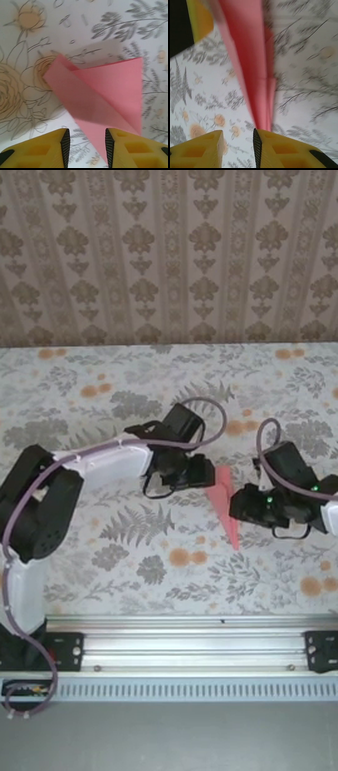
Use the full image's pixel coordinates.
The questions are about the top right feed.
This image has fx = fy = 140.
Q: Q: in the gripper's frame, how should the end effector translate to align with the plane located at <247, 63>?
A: 10 millimetres to the right and 28 millimetres up
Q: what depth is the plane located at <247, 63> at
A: approximately 152 millimetres
